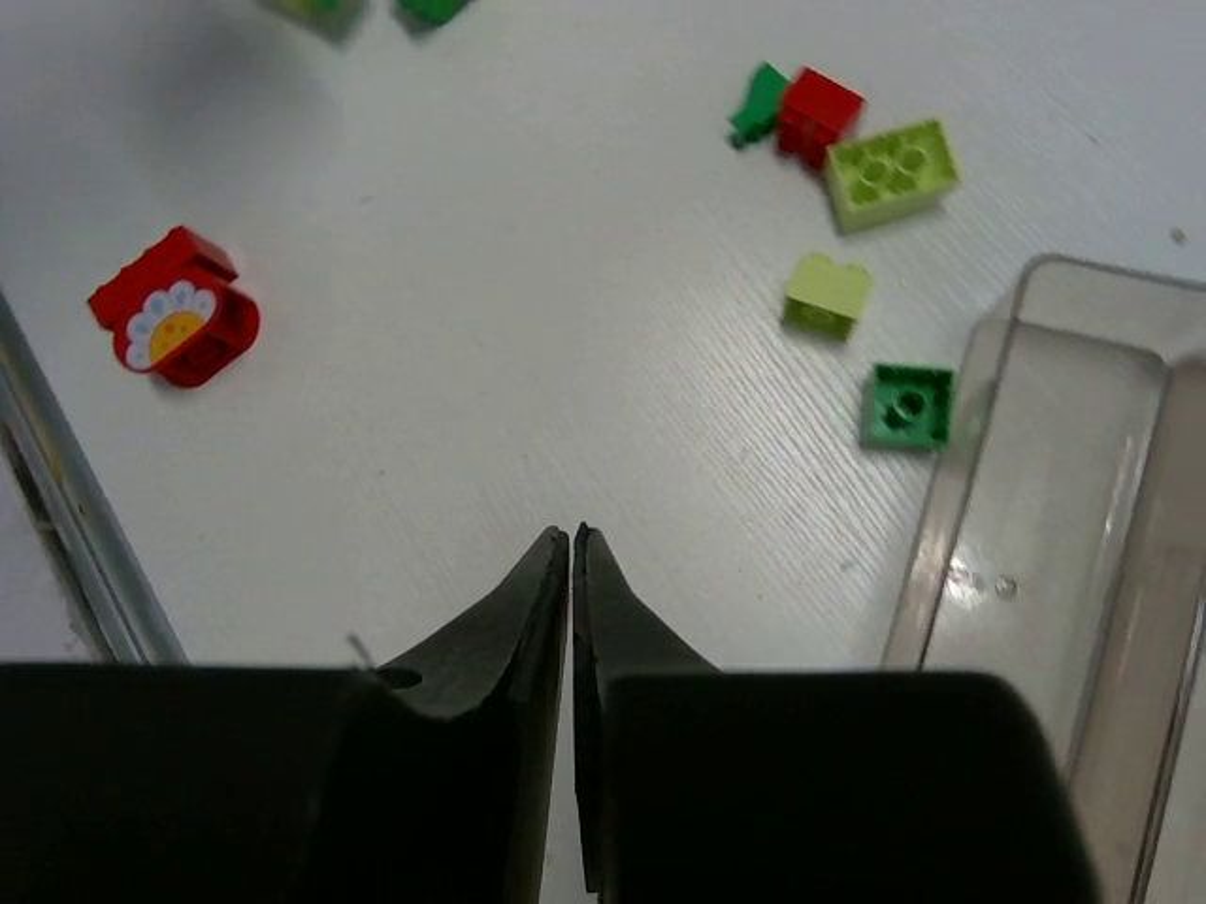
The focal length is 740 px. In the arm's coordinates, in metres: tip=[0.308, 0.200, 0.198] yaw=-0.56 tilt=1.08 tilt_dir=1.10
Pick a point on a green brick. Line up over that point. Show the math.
Green brick: at (826, 292)
Where the gripper would land: (658, 577)
Error right in the picture ≈ 0.073 m
Error up in the picture ≈ 0.114 m
Picture right, in the arm's axes = (cos(yaw), sin(yaw)) = (cos(-0.56), sin(-0.56)) = (0.847, -0.531)
Picture up, in the arm's axes = (-sin(yaw), cos(yaw)) = (0.531, 0.847)
Move = error right · picture right + error up · picture up = 0.073 · (0.847, -0.531) + 0.114 · (0.531, 0.847) = (0.122, 0.058) m
Goal = tip + move = (0.308, 0.200) + (0.122, 0.058) = (0.430, 0.258) m
Distance to move = √(0.122² + 0.058²) = 0.135 m
Lined up to begin with (within 0.02 m)? 0.135 ≥ 0.02, so no
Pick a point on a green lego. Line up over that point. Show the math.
Green lego: at (894, 174)
Where the gripper would land: (658, 577)
Error right in the picture ≈ 0.105 m
Error up in the picture ≈ 0.171 m
Picture right, in the arm's axes = (cos(yaw), sin(yaw)) = (cos(-0.56), sin(-0.56)) = (0.847, -0.531)
Picture up, in the arm's axes = (-sin(yaw), cos(yaw)) = (0.531, 0.847)
Move = error right · picture right + error up · picture up = 0.105 · (0.847, -0.531) + 0.171 · (0.531, 0.847) = (0.180, 0.089) m
Goal = tip + move = (0.308, 0.200) + (0.180, 0.089) = (0.488, 0.289) m
Distance to move = √(0.180² + 0.089²) = 0.201 m
Lined up to begin with (within 0.02 m)? 0.201 ≥ 0.02, so no
